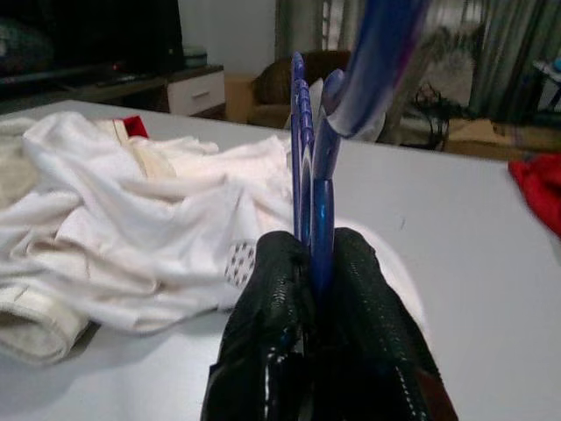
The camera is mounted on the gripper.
The surface at (48,233) is farther from the camera than the surface at (325,155) by 21.1 cm.
Between the surface at (270,238) and the surface at (184,310), the one lying at greater depth is the surface at (184,310).
The surface at (94,215) sits 30.5 cm from the camera.
Along the camera's viewing axis, the surface at (239,169) is 52.9 cm out.
The straight-line distance between the surface at (48,233) and the surface at (239,169) is 28.9 cm.
